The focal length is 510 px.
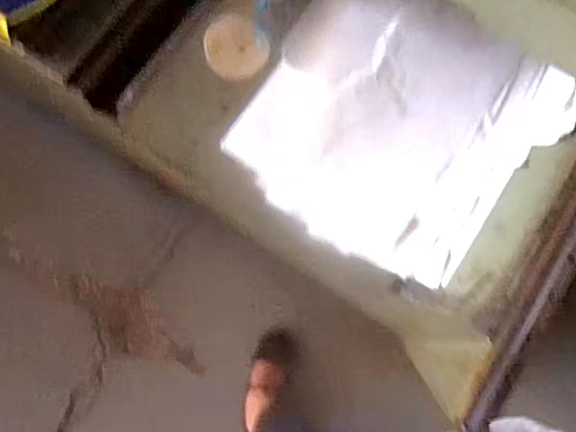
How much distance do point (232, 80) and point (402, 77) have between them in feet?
0.939

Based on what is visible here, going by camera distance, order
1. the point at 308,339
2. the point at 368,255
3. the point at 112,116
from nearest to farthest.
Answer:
the point at 368,255, the point at 112,116, the point at 308,339

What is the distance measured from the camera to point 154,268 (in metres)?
1.265

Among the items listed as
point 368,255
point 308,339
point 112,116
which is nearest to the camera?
point 368,255

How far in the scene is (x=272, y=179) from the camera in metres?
0.808

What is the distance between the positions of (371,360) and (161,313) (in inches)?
20.66

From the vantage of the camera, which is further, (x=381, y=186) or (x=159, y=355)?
(x=159, y=355)

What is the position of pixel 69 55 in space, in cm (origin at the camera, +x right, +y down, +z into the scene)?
(-38.9, -28.7, 91.8)

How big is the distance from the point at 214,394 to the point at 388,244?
26.05 inches

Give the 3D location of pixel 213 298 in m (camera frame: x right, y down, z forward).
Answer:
(-0.185, 0.204, 1.246)

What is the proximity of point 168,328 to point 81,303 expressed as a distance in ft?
0.726

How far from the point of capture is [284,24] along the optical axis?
2.877 ft

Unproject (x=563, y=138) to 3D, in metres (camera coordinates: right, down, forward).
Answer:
(0.432, -0.121, 0.797)

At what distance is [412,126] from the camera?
85.3 centimetres

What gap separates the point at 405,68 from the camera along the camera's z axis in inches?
33.51

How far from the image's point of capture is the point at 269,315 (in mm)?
1246

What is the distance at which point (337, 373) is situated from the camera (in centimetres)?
116.7

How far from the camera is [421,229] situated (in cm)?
80.6

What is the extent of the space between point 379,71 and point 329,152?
0.160 meters

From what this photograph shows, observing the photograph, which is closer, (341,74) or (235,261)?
(341,74)

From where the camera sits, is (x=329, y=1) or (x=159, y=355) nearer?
(x=329, y=1)

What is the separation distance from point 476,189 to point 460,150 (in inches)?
2.90

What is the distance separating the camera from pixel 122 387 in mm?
1205
